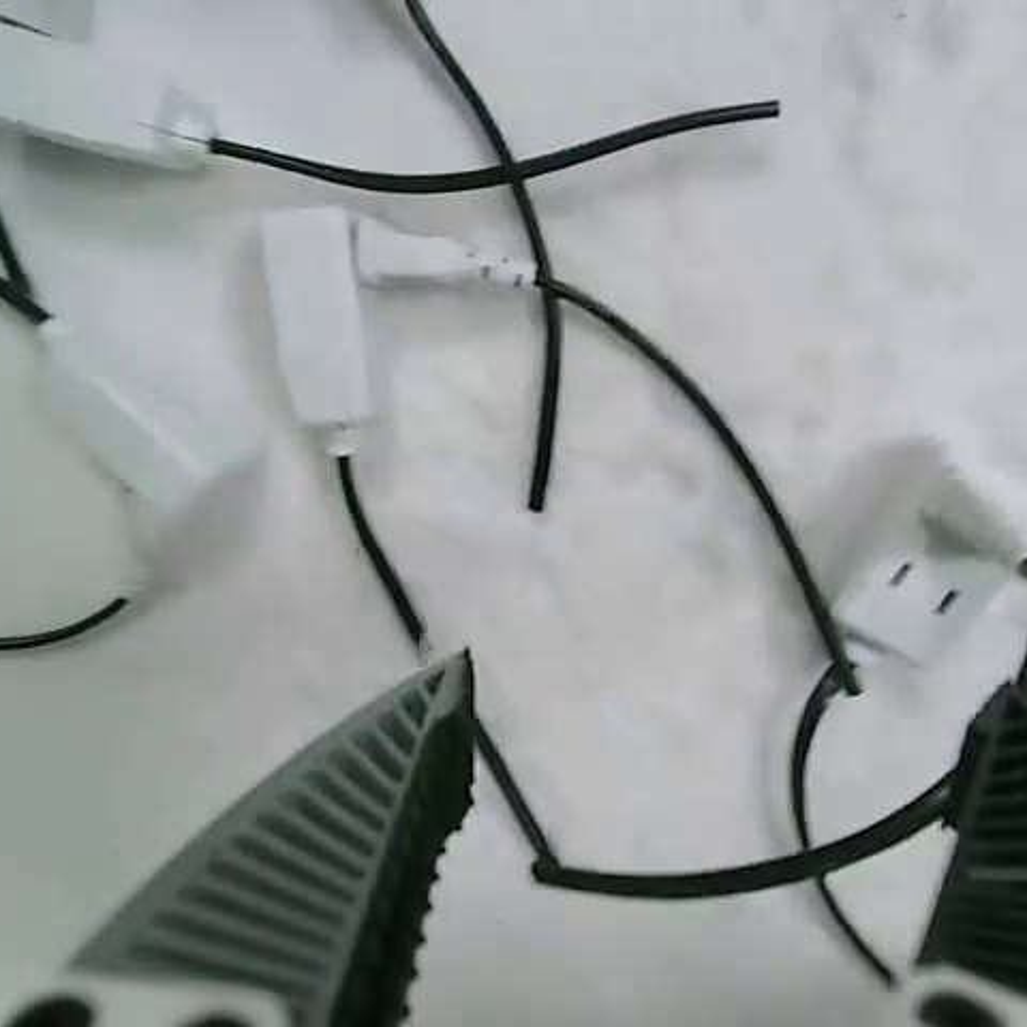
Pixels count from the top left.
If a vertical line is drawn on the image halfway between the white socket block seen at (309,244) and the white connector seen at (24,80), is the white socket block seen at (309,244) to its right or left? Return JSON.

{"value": "right"}

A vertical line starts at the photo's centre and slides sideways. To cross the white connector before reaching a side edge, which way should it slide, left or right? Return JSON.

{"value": "left"}

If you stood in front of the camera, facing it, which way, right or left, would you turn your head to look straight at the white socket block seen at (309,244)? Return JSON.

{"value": "right"}

